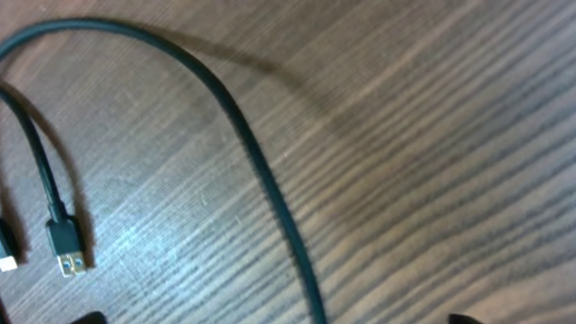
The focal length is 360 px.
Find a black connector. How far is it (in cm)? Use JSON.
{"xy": [64, 228], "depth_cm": 18.8}
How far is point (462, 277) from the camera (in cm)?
15.1
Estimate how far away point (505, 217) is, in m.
0.144
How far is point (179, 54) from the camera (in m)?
0.167
